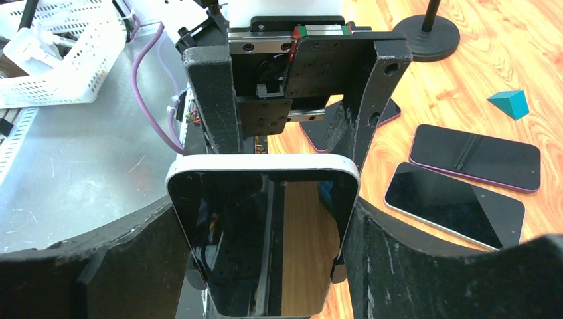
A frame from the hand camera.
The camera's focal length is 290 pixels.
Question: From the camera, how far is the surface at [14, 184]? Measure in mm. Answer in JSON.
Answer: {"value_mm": 497}

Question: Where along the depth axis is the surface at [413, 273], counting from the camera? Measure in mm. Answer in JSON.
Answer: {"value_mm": 32}

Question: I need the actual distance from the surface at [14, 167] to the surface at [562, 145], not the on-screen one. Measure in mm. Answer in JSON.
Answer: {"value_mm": 869}

